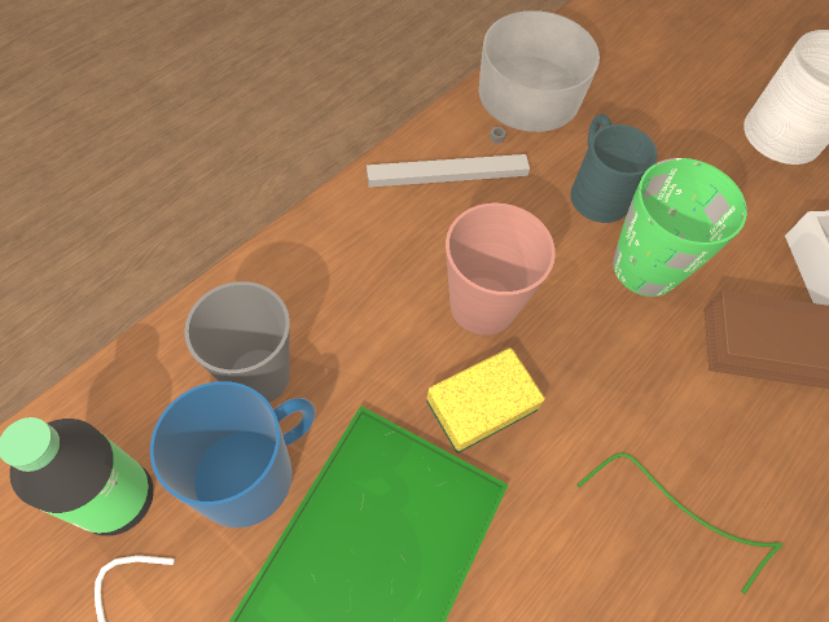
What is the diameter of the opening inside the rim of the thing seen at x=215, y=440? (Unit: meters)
0.083
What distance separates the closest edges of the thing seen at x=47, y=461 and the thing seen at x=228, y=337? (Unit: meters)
0.080
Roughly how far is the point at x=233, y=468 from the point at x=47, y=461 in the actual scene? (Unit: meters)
0.165
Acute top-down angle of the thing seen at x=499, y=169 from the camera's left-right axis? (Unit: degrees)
7
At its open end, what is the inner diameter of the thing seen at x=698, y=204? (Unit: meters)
0.089
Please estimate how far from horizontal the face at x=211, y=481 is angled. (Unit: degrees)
0
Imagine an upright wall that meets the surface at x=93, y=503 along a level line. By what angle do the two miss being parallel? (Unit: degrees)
0
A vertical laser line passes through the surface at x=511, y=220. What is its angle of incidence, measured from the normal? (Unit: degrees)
82
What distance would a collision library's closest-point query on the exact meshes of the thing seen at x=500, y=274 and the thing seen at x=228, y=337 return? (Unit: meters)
0.136
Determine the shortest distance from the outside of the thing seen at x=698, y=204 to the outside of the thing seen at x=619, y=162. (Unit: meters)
0.017
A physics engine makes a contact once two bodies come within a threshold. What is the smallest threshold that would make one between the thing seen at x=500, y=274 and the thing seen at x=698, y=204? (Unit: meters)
0.083
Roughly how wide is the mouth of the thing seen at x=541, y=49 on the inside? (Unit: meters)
0.124
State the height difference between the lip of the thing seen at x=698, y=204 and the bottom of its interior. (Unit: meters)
0.107
